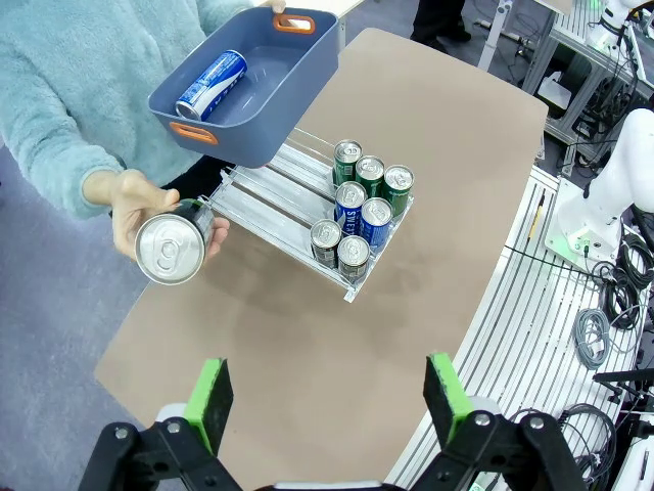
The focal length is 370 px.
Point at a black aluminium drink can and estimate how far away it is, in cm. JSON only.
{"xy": [325, 230], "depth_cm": 60.2}
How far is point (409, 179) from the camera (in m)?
0.617
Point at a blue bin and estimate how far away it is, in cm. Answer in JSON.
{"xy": [241, 132], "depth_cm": 43.9}
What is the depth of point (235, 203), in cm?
76.3
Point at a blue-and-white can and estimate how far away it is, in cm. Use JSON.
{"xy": [209, 89], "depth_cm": 51.4}
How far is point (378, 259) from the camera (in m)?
0.698
